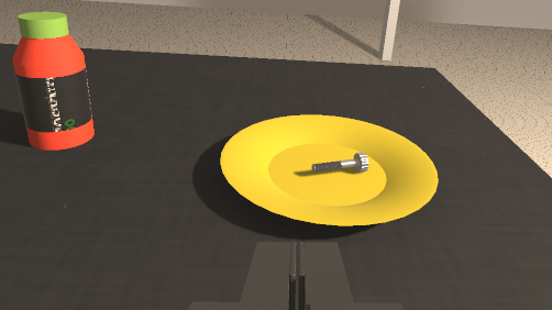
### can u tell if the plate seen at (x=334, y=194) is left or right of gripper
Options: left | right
right

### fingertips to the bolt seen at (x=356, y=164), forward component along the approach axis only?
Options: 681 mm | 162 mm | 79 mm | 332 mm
162 mm

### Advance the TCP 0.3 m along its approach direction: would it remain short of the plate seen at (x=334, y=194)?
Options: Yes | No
No

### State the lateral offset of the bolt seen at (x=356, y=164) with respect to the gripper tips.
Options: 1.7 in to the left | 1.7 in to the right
1.7 in to the right

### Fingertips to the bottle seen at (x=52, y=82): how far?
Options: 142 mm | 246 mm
246 mm

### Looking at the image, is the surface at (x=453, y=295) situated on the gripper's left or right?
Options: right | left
right

